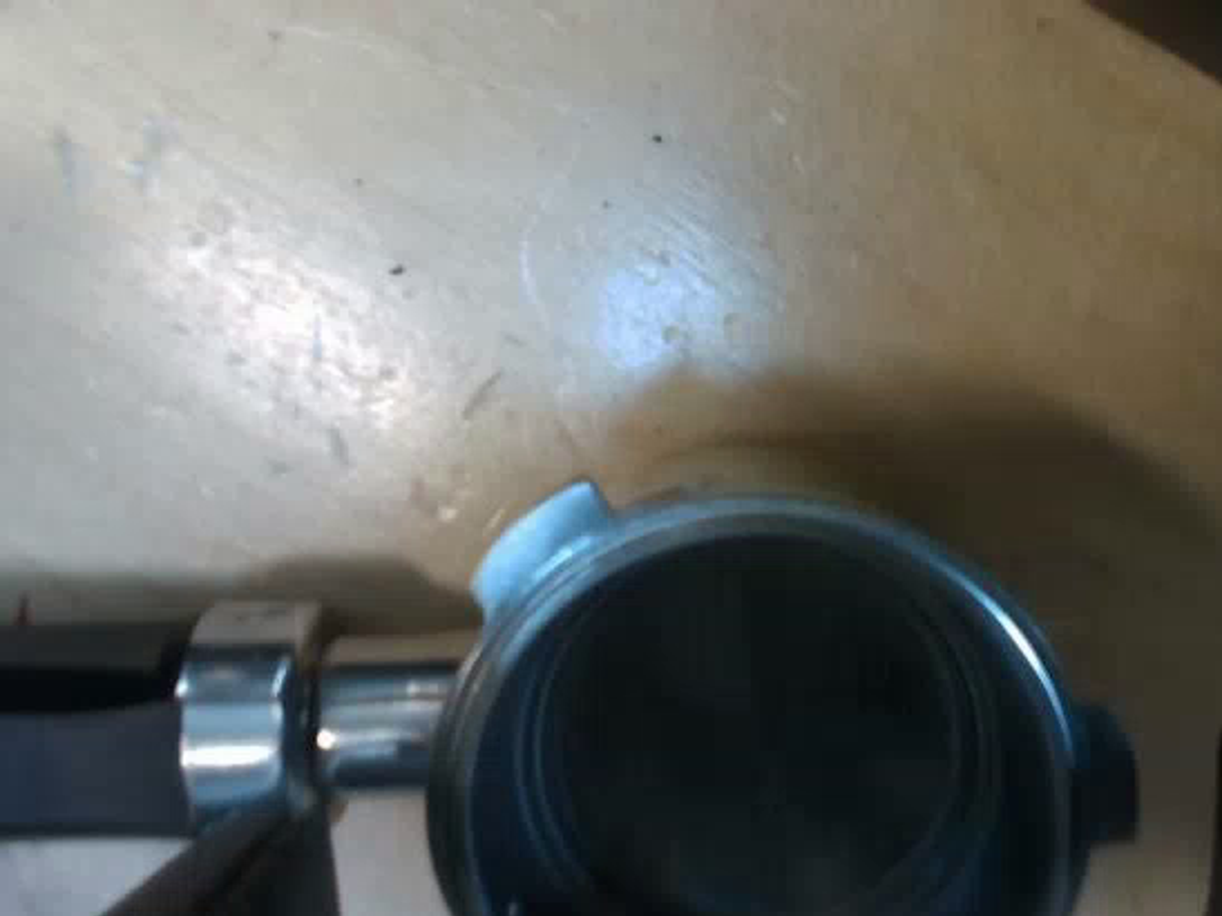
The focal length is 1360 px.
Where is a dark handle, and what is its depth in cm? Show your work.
Pixel: (86, 691)
Opposite edges: (94, 626), (94, 832)
Size in pixels = 832 - 626 = 206 px
Physical size ~ 2.3 cm
Distance from the camera = focal length * physical size / size in pixels = 1360 * 2.3 / 206 = 15.2 cm
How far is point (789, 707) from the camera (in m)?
0.13
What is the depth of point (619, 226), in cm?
14.6
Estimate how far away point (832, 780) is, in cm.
12.9
